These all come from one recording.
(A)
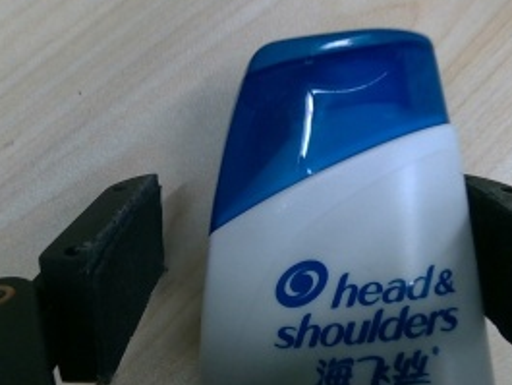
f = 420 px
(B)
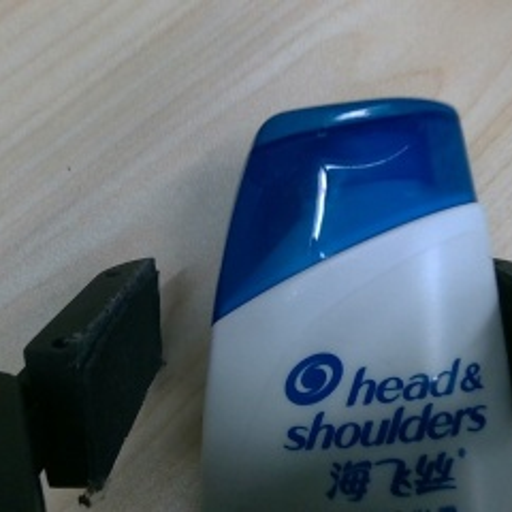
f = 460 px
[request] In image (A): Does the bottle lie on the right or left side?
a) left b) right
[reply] b
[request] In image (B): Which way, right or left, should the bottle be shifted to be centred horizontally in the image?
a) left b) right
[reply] a
